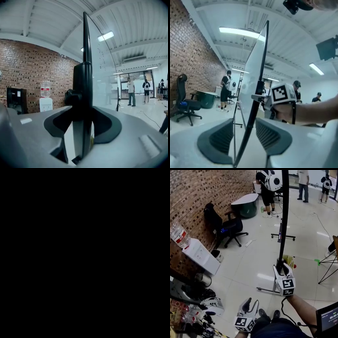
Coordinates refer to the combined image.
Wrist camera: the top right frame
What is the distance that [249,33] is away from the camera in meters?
1.26

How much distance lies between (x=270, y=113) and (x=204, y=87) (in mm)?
2719

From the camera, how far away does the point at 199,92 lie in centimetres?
148.0

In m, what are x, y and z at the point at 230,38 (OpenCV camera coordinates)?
(-0.798, -1.732, 1.924)

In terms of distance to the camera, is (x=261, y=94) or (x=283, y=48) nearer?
(x=261, y=94)

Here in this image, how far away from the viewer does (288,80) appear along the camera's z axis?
4.65m

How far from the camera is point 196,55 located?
1.19 m

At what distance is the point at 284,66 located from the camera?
3433 mm

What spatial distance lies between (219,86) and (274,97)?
4.34 m

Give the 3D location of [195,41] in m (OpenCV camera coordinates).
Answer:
(-1.429, -1.165, 0.977)

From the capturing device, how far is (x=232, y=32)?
1.24 m

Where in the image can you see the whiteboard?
[253, 78]

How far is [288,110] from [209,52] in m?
2.68

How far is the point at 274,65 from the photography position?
3604 mm

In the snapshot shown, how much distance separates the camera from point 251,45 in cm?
227.3

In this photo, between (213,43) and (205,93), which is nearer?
(205,93)

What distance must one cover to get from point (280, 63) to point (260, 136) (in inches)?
144.37

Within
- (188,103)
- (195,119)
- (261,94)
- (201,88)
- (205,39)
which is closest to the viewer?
(261,94)
